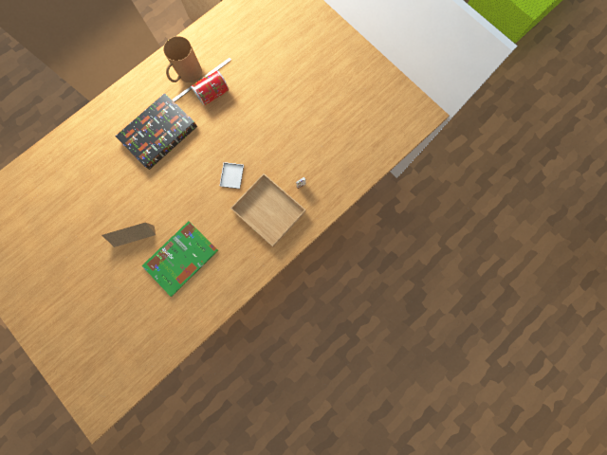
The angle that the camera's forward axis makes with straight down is 10 deg.
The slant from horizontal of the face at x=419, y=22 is 90 deg.
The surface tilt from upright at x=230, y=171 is 90 deg.
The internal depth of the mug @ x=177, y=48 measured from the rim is 11.3 centimeters.
